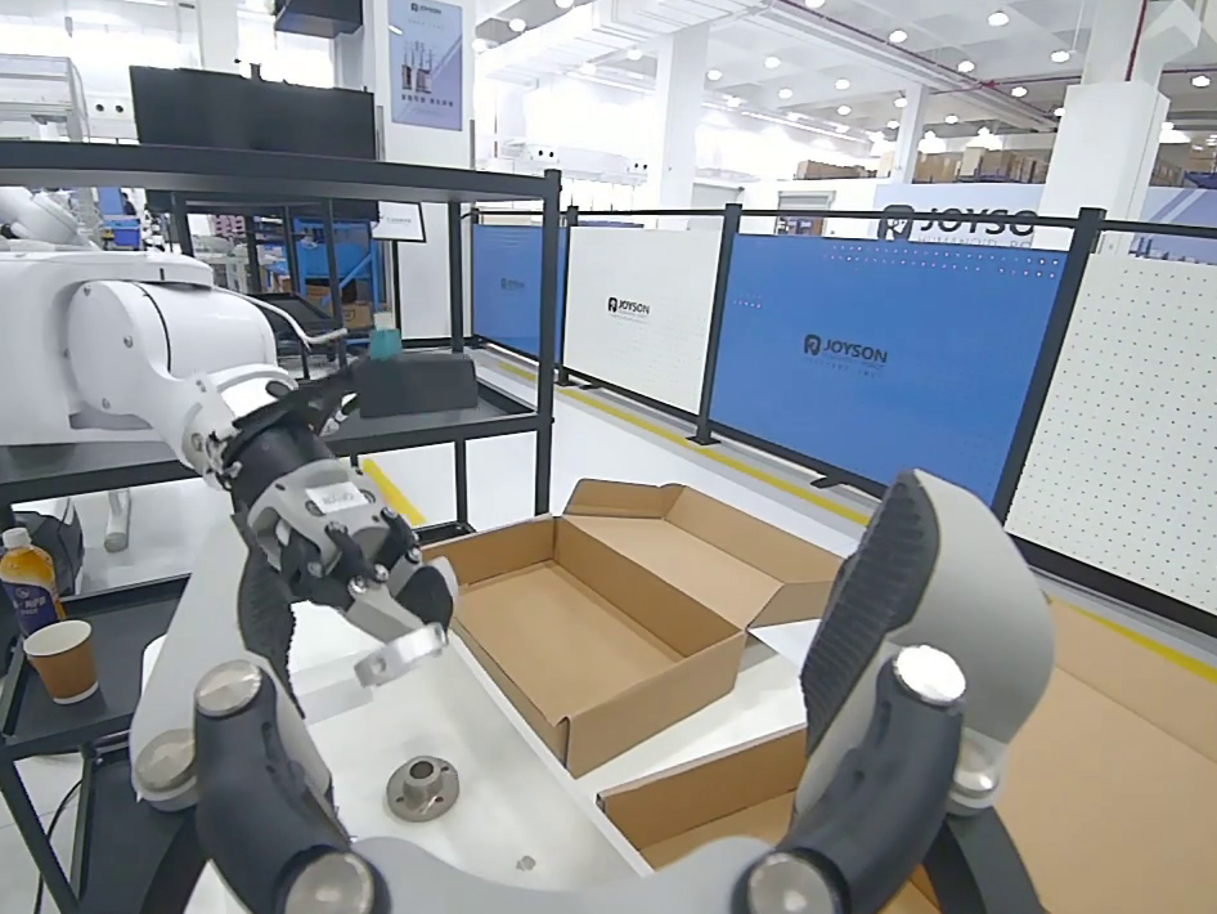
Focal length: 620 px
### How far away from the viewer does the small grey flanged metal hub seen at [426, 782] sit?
44.0 centimeters

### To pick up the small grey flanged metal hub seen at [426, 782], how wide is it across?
5.3 centimeters

